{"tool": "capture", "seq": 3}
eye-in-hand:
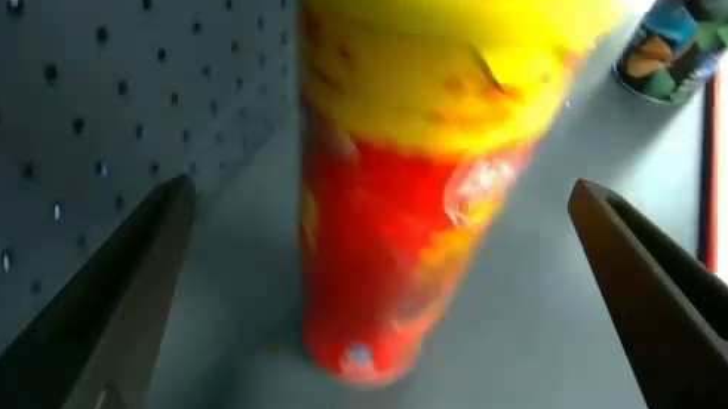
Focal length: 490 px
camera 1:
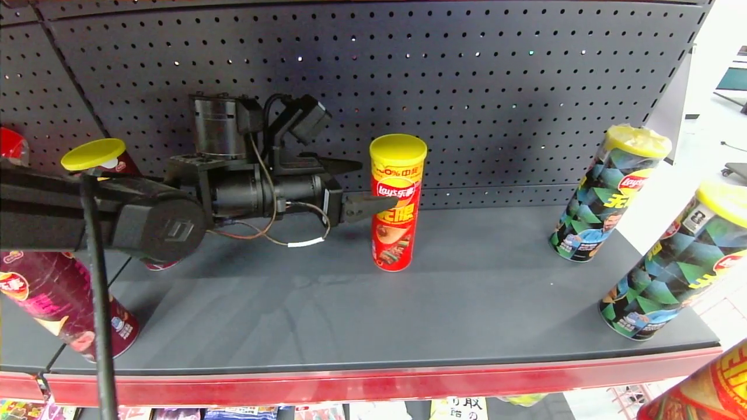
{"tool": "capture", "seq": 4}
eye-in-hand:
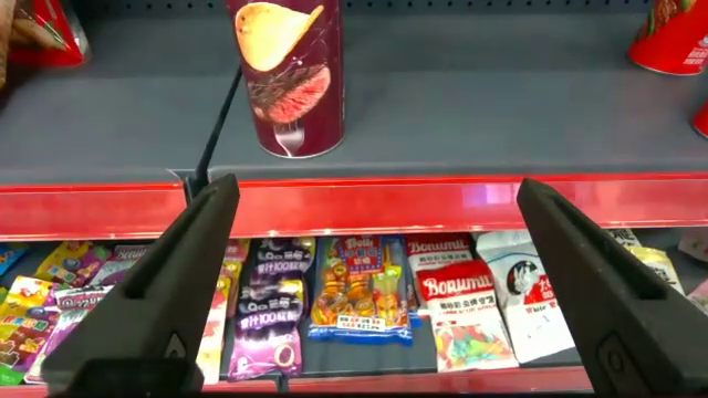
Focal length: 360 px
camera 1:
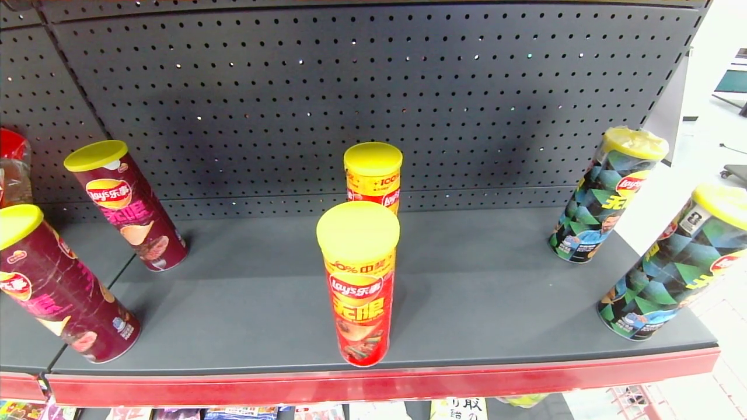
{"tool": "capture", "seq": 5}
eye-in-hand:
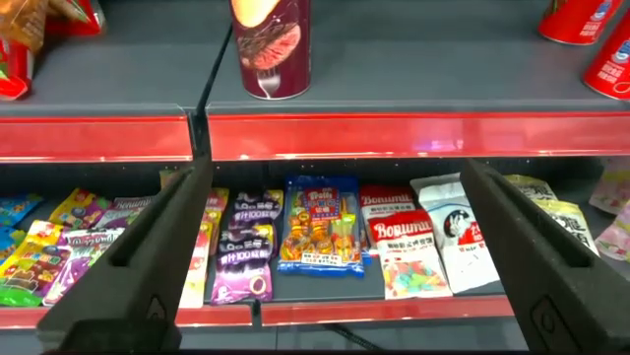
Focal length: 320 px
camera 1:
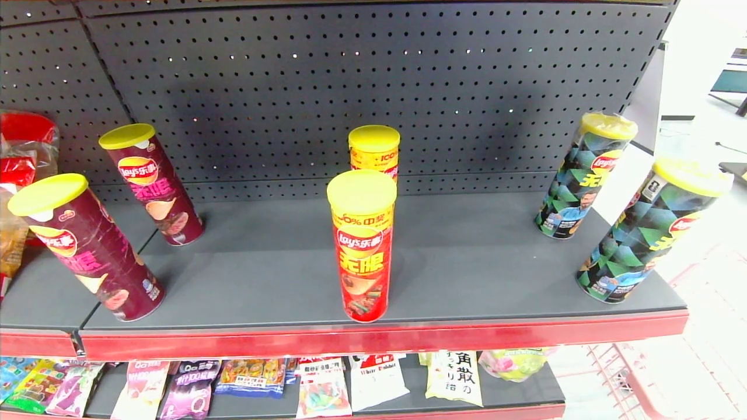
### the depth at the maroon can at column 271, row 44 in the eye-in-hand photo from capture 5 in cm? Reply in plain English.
The maroon can at column 271, row 44 in the eye-in-hand photo from capture 5 sits about 25.8 centimeters away.

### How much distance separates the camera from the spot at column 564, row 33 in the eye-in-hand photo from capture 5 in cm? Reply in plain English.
Its depth is about 37.7 centimeters.

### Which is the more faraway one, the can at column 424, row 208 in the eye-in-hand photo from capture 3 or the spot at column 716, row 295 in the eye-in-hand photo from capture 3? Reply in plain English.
The farther one is the can at column 424, row 208 in the eye-in-hand photo from capture 3.

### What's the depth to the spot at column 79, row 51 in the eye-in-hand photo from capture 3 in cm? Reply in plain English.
Estimated at 18.8 centimeters.

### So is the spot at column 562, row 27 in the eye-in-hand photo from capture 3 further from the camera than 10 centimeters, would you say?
No

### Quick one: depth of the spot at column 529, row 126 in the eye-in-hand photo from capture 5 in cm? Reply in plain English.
I'd estimate 28.6 centimeters.

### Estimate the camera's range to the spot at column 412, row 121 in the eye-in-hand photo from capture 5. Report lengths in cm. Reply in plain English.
Estimated at 28.2 centimeters.

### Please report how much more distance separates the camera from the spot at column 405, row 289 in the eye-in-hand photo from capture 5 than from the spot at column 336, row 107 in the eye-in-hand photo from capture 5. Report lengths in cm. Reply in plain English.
Depth difference is 31.0 centimeters.

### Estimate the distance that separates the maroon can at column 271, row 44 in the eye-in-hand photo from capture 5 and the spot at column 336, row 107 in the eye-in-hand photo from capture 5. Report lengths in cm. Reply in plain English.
Roughly 7.4 centimeters.

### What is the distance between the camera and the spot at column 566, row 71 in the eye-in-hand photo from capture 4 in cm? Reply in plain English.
The depth is 34.7 centimeters.

